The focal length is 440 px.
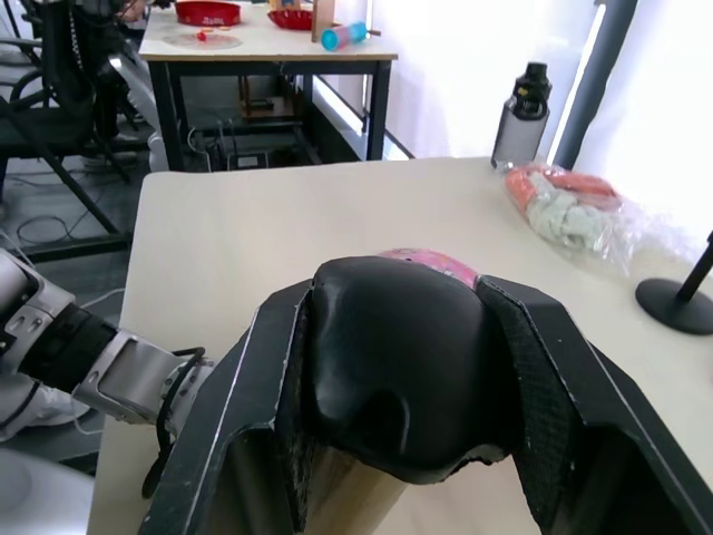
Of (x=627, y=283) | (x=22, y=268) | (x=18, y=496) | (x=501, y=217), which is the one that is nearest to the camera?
(x=22, y=268)

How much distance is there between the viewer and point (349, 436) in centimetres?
6.6

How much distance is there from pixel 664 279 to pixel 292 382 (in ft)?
2.32

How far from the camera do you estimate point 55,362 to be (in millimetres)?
324

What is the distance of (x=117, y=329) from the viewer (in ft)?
1.15

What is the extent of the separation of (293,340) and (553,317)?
0.04 meters

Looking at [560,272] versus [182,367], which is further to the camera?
[560,272]

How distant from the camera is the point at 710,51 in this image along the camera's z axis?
734mm

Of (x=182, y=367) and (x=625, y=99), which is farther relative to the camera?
(x=625, y=99)

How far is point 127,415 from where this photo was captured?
0.35m

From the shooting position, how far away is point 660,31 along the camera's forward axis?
80.9 cm

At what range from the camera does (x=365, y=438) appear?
6.6 cm

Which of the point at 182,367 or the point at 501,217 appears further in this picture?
the point at 501,217

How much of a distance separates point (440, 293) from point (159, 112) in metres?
1.58

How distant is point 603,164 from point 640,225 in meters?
0.41

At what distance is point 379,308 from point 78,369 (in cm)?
34.1

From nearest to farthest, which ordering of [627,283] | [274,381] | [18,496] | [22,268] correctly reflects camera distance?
[274,381]
[22,268]
[18,496]
[627,283]

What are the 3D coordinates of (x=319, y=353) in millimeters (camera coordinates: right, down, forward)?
(-6, 15, 71)

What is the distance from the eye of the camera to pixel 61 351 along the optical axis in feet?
1.07

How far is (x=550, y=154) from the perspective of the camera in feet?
3.53

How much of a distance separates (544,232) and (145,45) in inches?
53.48

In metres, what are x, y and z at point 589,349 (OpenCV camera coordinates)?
(0.034, 0.012, 0.063)

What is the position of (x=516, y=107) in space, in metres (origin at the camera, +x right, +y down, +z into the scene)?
(0.306, -0.298, 0.822)
